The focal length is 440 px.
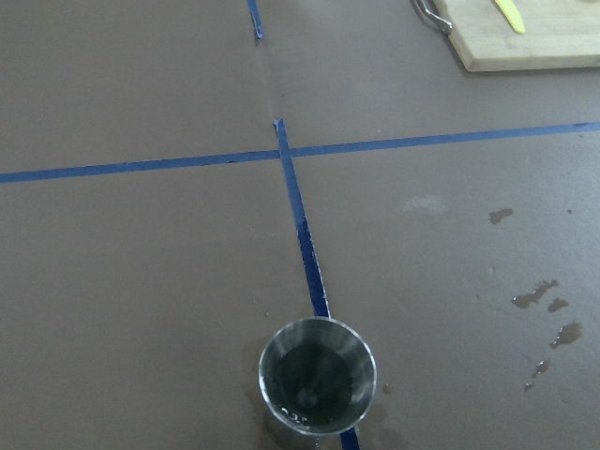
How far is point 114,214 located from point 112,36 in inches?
8.65

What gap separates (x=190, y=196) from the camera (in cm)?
35.3

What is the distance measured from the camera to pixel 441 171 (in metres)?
0.389

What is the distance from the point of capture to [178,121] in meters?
0.394

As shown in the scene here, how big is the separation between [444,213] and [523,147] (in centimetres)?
12.0

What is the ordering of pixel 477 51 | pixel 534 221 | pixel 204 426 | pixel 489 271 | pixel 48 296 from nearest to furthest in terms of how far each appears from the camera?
pixel 204 426
pixel 48 296
pixel 489 271
pixel 534 221
pixel 477 51

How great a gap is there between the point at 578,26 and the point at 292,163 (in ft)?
1.274

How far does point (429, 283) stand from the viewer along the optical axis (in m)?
0.330

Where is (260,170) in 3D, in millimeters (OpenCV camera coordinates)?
(-35, -49, 373)

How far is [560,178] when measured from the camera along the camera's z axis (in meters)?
0.396

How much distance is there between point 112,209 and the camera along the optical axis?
341mm

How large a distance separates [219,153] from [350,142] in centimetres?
11.8

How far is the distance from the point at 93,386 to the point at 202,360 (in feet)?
0.225

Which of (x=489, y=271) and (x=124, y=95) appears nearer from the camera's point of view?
(x=489, y=271)

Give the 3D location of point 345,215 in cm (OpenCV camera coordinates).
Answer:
(3.7, -1.0, 35.6)

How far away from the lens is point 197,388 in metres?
0.278

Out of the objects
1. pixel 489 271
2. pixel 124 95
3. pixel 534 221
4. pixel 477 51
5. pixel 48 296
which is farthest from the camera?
pixel 477 51

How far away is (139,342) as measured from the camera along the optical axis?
29.0 centimetres

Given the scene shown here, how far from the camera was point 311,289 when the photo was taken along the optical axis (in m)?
0.320

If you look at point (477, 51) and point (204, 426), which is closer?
point (204, 426)

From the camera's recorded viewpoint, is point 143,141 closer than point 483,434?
No

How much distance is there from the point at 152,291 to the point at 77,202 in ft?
0.332

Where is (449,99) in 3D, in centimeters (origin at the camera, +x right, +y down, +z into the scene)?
(15.0, -12.8, 43.8)
